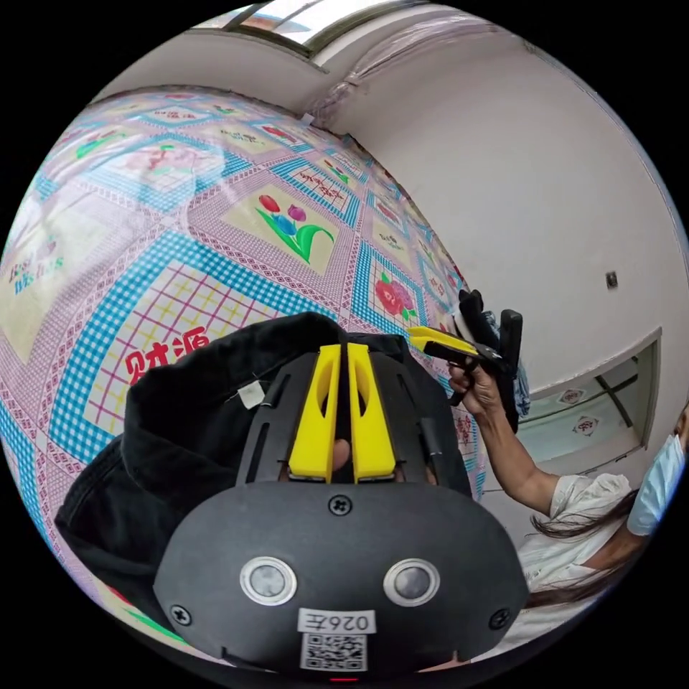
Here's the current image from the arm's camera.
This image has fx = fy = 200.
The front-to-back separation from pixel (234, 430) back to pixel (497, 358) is 0.12 meters.
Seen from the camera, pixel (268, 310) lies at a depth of 0.23 meters.
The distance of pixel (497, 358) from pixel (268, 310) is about 0.34 meters.
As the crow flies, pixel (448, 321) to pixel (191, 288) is 0.70 meters.
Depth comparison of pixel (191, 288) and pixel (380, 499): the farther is pixel (191, 288).
